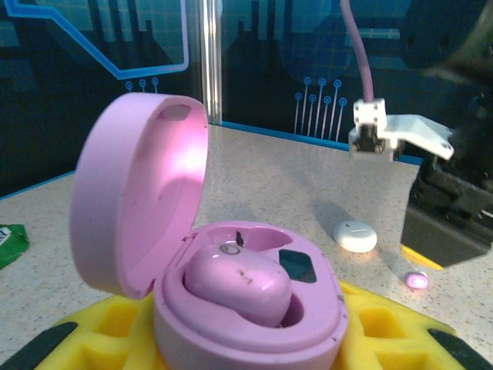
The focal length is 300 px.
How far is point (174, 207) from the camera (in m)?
0.087
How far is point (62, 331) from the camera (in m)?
0.058
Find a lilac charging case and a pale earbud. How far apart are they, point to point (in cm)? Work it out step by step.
Lilac charging case: at (141, 171), depth: about 6.7 cm
Pale earbud: at (228, 275), depth: about 5.4 cm
Offset in the image plane: about 2.8 cm
Depth offset = 6.7 - 5.4 = 1.3 cm
Total distance = sqrt(offset in the image plane^2 + depth offset^2) = sqrt(2.8^2 + 1.3^2) = 3.1 cm
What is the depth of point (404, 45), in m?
0.176
